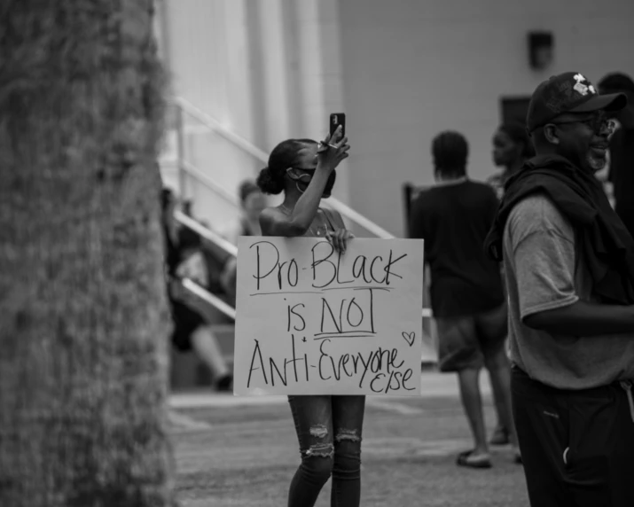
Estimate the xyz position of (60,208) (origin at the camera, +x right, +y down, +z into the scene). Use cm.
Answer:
(-63, -11, 638)

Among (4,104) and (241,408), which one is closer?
(4,104)

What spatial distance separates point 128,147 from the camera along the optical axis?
6489mm

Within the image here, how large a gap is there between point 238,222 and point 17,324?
1959 cm

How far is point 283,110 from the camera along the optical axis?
2947 cm

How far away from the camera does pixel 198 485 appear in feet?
46.9

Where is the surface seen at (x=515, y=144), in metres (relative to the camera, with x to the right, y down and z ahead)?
(1.28, -0.71, 16.68)

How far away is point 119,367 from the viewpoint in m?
6.51

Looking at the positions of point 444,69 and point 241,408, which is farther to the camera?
point 444,69

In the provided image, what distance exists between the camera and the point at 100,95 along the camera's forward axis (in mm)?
6425

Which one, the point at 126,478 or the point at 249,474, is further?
the point at 249,474

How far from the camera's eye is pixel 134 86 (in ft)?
21.4

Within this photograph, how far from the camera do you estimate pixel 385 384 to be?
1000 centimetres

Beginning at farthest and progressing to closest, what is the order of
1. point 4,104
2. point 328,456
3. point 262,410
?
point 262,410 > point 328,456 > point 4,104

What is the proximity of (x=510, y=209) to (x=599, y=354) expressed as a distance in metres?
0.52

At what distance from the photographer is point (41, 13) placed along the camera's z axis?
6.33 metres

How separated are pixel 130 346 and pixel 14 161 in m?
0.57

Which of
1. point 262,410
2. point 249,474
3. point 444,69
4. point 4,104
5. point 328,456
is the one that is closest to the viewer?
point 4,104

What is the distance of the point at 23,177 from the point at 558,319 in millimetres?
1814

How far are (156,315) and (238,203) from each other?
869 inches

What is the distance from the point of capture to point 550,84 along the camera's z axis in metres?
7.90

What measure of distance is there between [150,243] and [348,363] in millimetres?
3366

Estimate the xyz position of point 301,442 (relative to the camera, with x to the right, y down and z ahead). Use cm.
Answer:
(-6, 71, 970)
